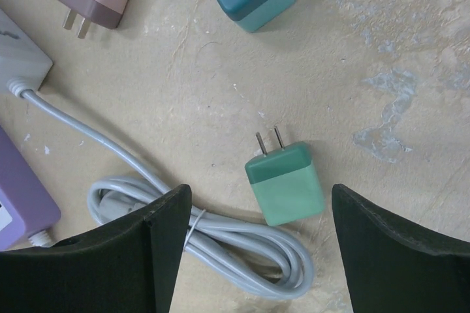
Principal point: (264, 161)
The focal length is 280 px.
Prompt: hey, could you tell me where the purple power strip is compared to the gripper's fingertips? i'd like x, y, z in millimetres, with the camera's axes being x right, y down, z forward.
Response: (-192, 26, 74)

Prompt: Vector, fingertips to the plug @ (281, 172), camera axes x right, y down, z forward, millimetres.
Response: (12, -8, 26)

